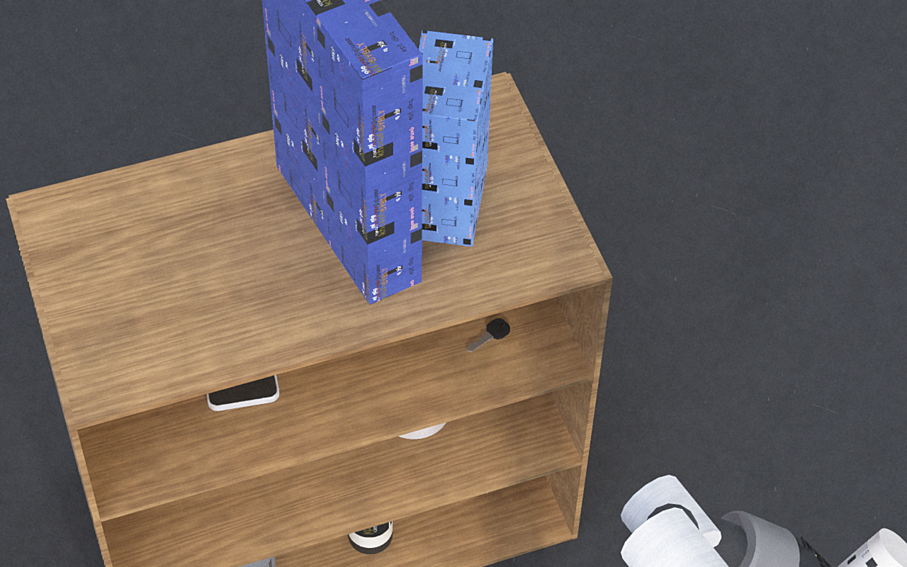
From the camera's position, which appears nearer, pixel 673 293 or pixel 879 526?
pixel 879 526

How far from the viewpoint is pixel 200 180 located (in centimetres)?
181.3

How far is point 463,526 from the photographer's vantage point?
213.3 cm

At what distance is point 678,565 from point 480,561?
71.8 centimetres

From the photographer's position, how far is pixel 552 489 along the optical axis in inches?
85.02

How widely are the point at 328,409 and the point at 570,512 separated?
0.382 metres

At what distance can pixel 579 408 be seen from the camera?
1.958m

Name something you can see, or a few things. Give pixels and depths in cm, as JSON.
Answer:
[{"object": "box", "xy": [351, 132], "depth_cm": 157.1}]

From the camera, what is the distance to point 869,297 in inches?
92.20

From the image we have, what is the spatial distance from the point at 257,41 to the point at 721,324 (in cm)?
75.0

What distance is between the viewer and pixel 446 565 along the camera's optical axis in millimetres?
2104

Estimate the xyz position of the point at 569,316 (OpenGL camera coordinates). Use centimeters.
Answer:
(11.5, -3.3, -190.2)

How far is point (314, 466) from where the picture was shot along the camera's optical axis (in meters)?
1.993

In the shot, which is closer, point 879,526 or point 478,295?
point 478,295

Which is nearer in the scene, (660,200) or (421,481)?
(421,481)

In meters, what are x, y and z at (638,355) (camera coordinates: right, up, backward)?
(0.220, -0.086, -2.284)

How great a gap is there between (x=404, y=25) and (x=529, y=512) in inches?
30.59

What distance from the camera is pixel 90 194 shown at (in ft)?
5.906
